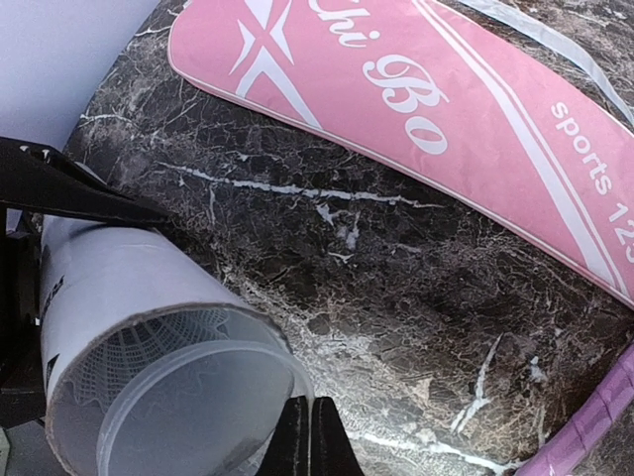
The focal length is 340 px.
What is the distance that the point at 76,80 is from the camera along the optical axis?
0.430m

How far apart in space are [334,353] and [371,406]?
0.046 metres

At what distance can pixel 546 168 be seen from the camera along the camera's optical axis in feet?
0.636

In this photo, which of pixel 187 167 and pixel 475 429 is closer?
pixel 475 429

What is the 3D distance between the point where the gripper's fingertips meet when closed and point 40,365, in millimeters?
130

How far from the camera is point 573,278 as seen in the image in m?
0.181

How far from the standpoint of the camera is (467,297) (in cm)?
20.5

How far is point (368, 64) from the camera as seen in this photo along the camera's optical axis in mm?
264

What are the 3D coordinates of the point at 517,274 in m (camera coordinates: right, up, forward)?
(0.140, -0.023, 0.196)

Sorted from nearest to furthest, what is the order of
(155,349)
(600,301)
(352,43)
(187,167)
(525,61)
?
1. (155,349)
2. (600,301)
3. (525,61)
4. (352,43)
5. (187,167)

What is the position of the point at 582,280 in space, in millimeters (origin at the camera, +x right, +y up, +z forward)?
(187, -28, 177)

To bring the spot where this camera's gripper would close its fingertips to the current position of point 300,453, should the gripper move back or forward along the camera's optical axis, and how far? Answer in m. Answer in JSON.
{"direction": "back", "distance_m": 0.027}

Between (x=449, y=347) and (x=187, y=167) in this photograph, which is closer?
(x=449, y=347)

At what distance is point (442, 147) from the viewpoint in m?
0.224

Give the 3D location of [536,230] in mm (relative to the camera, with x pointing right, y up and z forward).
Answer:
(152, 6, 191)

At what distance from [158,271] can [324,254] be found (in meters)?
0.165

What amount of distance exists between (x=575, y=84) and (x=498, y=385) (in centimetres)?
24.6

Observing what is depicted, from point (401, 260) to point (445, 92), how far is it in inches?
5.24

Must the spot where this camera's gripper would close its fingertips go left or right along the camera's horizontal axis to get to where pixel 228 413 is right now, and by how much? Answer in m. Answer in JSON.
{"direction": "left", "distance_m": 0.025}

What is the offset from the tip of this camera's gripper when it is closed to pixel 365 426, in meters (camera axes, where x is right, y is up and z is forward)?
(0.039, -0.077, 0.114)

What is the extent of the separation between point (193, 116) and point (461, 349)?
1.076 ft

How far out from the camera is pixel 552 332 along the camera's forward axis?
17.9 centimetres

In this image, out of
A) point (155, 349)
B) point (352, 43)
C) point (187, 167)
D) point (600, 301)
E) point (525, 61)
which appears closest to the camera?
point (155, 349)

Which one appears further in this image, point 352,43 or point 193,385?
point 352,43

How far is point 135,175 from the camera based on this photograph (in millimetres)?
344

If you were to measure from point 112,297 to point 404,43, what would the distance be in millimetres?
288

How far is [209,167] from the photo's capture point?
306mm
